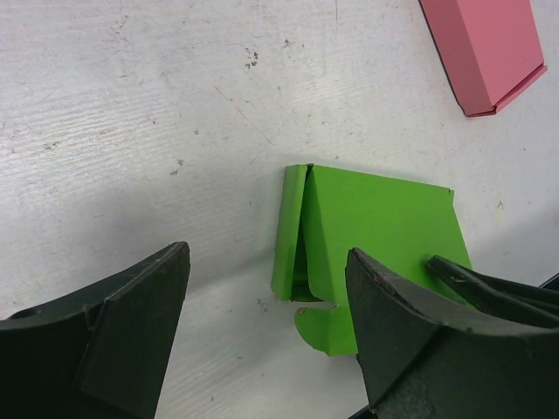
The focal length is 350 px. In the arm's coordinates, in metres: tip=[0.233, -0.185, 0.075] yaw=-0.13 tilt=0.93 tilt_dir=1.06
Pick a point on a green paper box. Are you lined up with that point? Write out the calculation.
Green paper box: at (336, 209)
Where the gripper would land, going straight down: (224, 236)
Offset right in the picture ≈ 0.055 m
Offset up in the picture ≈ 0.017 m
Picture right, in the arm's axes = (cos(yaw), sin(yaw)) = (cos(-0.13), sin(-0.13)) = (0.992, -0.130)
Picture up, in the arm's axes = (-sin(yaw), cos(yaw)) = (0.130, 0.992)
Move = offset right × picture right + offset up × picture up = 0.055 × (0.992, -0.130) + 0.017 × (0.130, 0.992) = (0.057, 0.010) m
New position = tip + move = (0.233, -0.185) + (0.057, 0.010) = (0.290, -0.175) m
Distance to move = √(0.057² + 0.010²) = 0.058 m
Lined up (within 0.02 m)? 0.058 ≥ 0.02, so no
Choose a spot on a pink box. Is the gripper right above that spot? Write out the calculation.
Pink box: at (486, 38)
Where the gripper would land, going straight down: (224, 236)
Offset right in the picture ≈ 0.191 m
Offset up in the picture ≈ 0.143 m
Picture right, in the arm's axes = (cos(yaw), sin(yaw)) = (cos(-0.13), sin(-0.13)) = (0.992, -0.130)
Picture up, in the arm's axes = (-sin(yaw), cos(yaw)) = (0.130, 0.992)
Move = offset right × picture right + offset up × picture up = 0.191 × (0.992, -0.130) + 0.143 × (0.130, 0.992) = (0.208, 0.117) m
New position = tip + move = (0.233, -0.185) + (0.208, 0.117) = (0.441, -0.068) m
Distance to move = √(0.208² + 0.117²) = 0.239 m
Lined up (within 0.02 m)? 0.239 ≥ 0.02, so no
